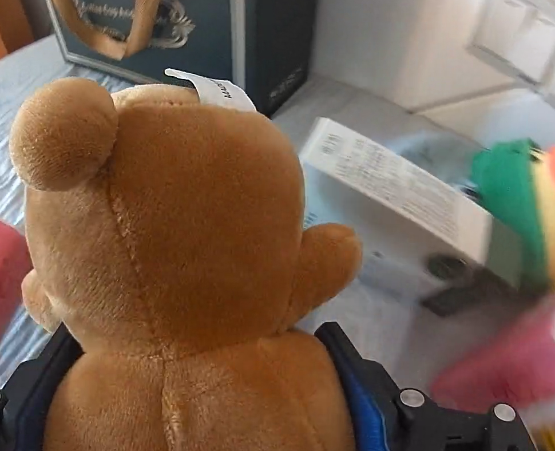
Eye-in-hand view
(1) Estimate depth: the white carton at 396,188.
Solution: Estimated at 6.8 inches.
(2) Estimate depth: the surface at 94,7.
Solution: Estimated at 10.0 inches.
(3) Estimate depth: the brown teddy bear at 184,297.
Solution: Estimated at 3.4 inches.
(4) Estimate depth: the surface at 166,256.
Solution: Estimated at 3.2 inches.
